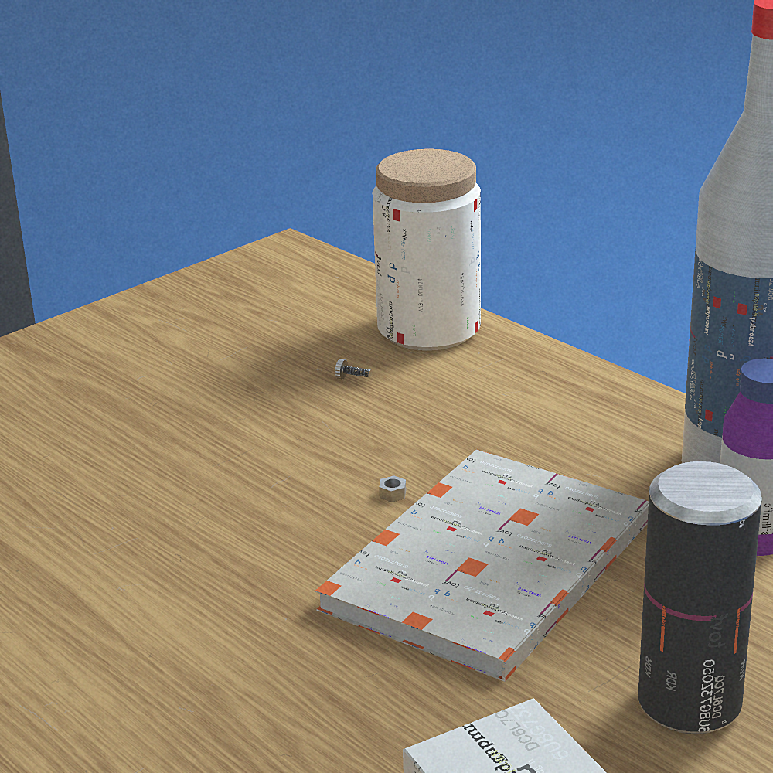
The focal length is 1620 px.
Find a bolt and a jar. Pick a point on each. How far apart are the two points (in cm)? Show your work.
Bolt: at (351, 370), depth: about 115.5 cm
Jar: at (427, 249), depth: about 115.1 cm
Difference across the image: about 10.2 cm
Depth difference = 115.5 - 115.1 = 0.4 cm
Straight-line distance = sqrt(difference across the image^2 + depth difference^2) = sqrt(10.2^2 + 0.4^2) = 10.2 cm
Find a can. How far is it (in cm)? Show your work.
Position in the image: (698, 595)
Edge pixels: (692, 733), (707, 461)
Size in pixels = sqrt((707 - 692)^2 + (733 - 461)^2) = 272 px
True size: about 14.0 cm
Distance from the camera = focal length * true size / size in pixels = 1620 * 14.0 / 272 = 83.4 cm
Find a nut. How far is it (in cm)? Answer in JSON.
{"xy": [393, 488], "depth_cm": 101.5}
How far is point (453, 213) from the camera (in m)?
1.14
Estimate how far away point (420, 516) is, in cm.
97.6
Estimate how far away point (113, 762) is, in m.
0.81
